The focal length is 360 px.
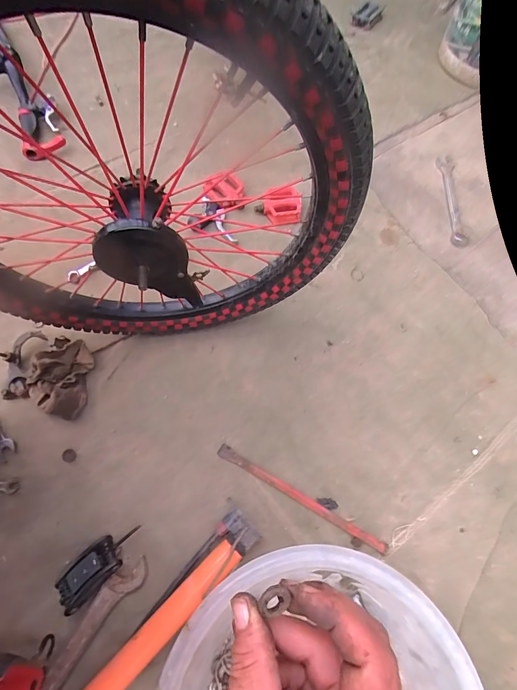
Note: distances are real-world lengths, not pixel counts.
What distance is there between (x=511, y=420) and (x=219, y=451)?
481mm

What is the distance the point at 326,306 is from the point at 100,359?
404mm

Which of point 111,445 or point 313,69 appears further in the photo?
point 111,445

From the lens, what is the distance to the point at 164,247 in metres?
0.376

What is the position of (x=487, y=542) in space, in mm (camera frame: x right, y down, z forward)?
(334, 288, 521)

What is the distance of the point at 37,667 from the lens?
407mm

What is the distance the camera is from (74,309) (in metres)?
0.532

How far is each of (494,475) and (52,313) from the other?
0.712 m

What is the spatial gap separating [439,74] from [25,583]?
1.278 metres

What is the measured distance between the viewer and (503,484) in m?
0.554

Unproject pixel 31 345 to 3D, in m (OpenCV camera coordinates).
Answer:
(-0.375, 0.001, 0.590)

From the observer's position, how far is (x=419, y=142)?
0.778 meters

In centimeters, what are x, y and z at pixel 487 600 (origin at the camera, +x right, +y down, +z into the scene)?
(31.6, 35.2, 49.2)

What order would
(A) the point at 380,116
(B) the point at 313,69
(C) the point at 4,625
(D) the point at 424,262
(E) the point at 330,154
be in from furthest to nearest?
(A) the point at 380,116
(D) the point at 424,262
(C) the point at 4,625
(E) the point at 330,154
(B) the point at 313,69

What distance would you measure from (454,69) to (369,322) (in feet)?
2.242

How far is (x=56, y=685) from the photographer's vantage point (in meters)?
0.433

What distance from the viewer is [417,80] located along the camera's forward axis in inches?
33.15

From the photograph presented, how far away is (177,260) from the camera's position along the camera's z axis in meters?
0.386

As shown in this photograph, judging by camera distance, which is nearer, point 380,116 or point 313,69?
point 313,69

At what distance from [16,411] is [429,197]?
856mm

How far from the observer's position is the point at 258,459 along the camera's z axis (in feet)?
1.809

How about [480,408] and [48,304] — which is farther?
[480,408]

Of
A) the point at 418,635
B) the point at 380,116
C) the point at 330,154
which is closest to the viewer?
the point at 330,154
